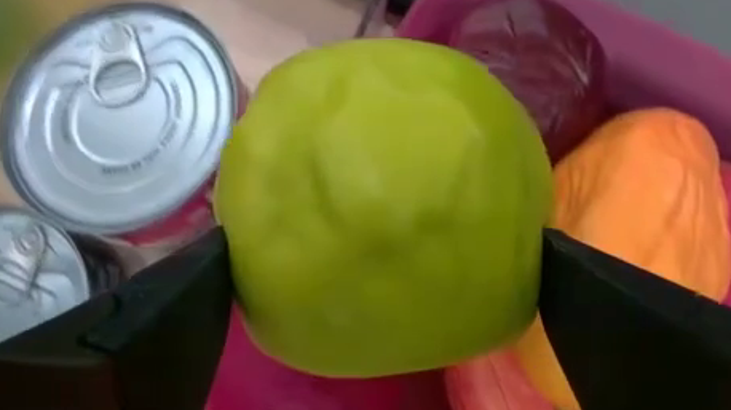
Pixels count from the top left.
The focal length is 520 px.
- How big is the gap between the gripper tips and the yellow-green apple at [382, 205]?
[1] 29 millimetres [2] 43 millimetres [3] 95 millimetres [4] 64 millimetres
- 1
